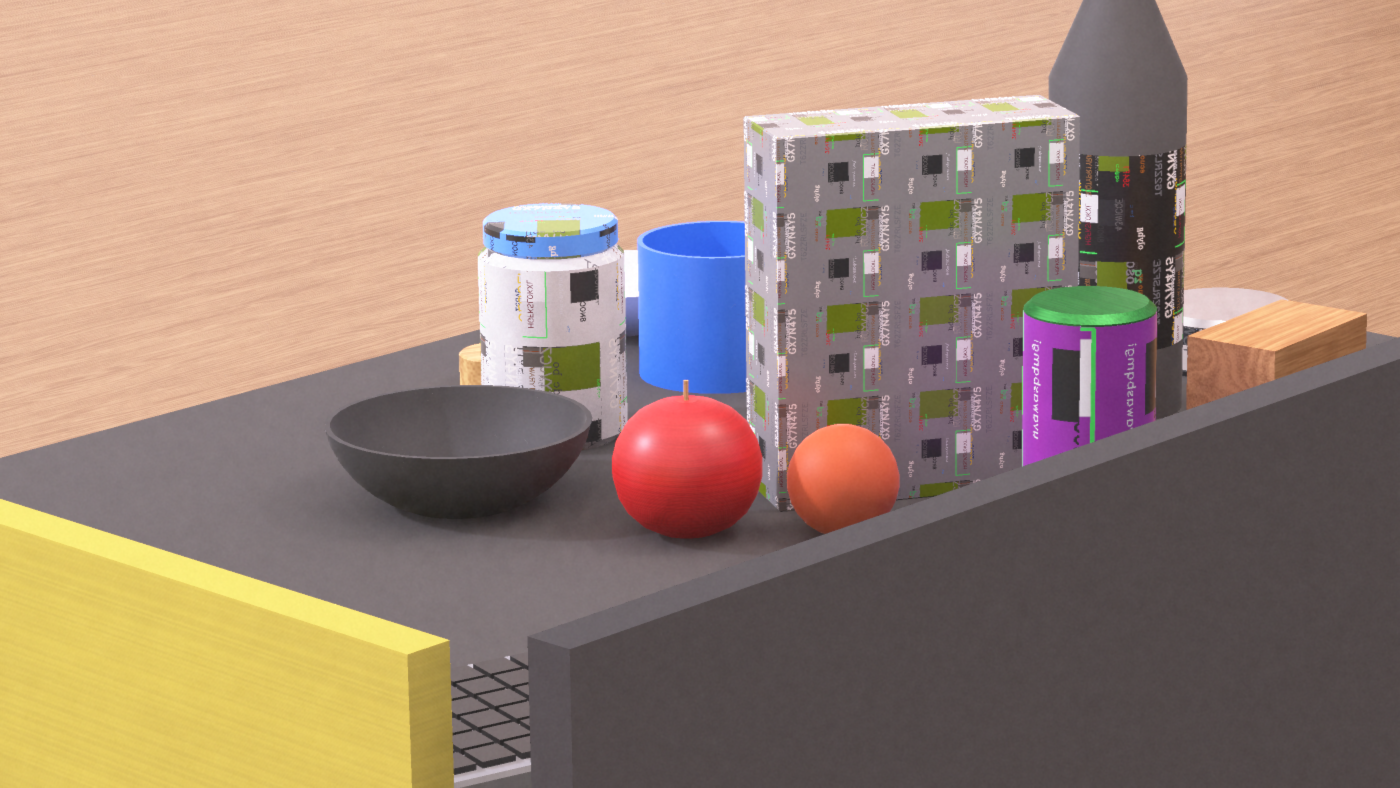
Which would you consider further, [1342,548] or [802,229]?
[802,229]

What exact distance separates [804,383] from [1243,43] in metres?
4.835

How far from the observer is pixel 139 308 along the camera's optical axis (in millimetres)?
5232

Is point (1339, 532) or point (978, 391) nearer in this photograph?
point (1339, 532)

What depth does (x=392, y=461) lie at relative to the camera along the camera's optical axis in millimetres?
2079

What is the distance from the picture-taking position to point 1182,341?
2.292 meters

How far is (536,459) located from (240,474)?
19.8 centimetres

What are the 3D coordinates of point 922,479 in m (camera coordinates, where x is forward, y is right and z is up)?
(2.140, 0.115, -0.044)

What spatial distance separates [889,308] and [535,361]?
0.213m

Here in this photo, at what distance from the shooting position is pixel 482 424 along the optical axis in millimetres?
2198

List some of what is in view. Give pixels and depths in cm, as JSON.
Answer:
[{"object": "bowl", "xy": [458, 433], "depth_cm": 219.7}, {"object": "mug", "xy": [693, 307], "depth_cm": 233.1}]

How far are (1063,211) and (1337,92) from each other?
173.35 inches

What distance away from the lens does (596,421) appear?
223.0 cm

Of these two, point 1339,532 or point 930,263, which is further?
point 930,263

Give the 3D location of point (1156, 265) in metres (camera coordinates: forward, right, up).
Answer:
(2.255, 0.249, 0.070)

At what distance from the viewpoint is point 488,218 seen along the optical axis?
2232 millimetres

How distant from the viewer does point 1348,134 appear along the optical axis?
6137 millimetres

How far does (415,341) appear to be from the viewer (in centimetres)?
505.7
